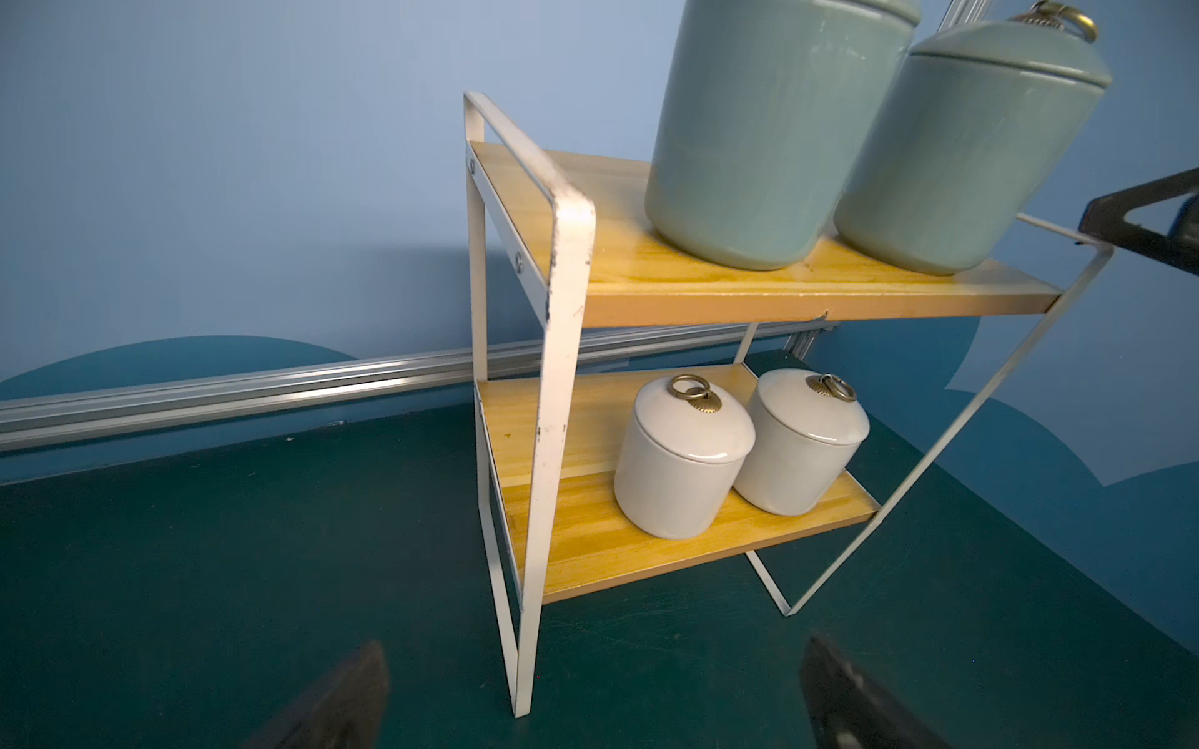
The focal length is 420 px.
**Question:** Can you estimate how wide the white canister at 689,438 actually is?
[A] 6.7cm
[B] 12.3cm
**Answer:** A

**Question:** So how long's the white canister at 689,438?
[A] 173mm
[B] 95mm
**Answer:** B

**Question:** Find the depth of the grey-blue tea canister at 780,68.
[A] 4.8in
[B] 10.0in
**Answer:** A

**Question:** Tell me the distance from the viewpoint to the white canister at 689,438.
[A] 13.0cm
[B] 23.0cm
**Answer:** B

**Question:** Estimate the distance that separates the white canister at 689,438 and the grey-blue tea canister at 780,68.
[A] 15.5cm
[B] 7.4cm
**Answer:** A

